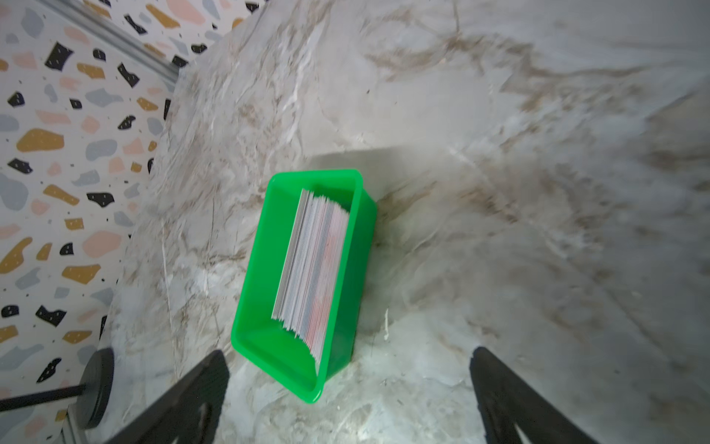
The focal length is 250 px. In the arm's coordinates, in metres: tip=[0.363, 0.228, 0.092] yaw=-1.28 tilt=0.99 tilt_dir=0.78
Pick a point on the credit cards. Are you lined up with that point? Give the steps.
Credit cards: at (314, 269)
Going straight down, the gripper lands at: (418, 346)
Error right in the image ≈ -0.049 m
Error up in the image ≈ 0.043 m
Image right, in the arm's axes = (cos(yaw), sin(yaw)) = (cos(-1.28), sin(-1.28)) = (0.287, -0.958)
Image up, in the arm's axes = (-sin(yaw), cos(yaw)) = (0.958, 0.287)
Move = error right × image right + error up × image up = -0.049 × (0.287, -0.958) + 0.043 × (0.958, 0.287) = (0.027, 0.059) m
New position = tip + move = (0.363, 0.228) + (0.027, 0.059) = (0.390, 0.287) m
Length of the move = √(0.027² + 0.059²) = 0.065 m
Lined up (within 0.02 m)? 0.065 ≥ 0.02, so no
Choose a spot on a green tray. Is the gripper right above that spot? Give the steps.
Green tray: at (250, 292)
Going straight down, the gripper lands at: (418, 346)
Error right in the image ≈ -0.120 m
Error up in the image ≈ 0.034 m
Image right, in the arm's axes = (cos(yaw), sin(yaw)) = (cos(-1.28), sin(-1.28)) = (0.287, -0.958)
Image up, in the arm's axes = (-sin(yaw), cos(yaw)) = (0.958, 0.287)
Move = error right × image right + error up × image up = -0.120 × (0.287, -0.958) + 0.034 × (0.958, 0.287) = (-0.002, 0.125) m
New position = tip + move = (0.363, 0.228) + (-0.002, 0.125) = (0.361, 0.353) m
Length of the move = √((-0.002)² + 0.125²) = 0.125 m
Lined up (within 0.02 m)? 0.125 ≥ 0.02, so no
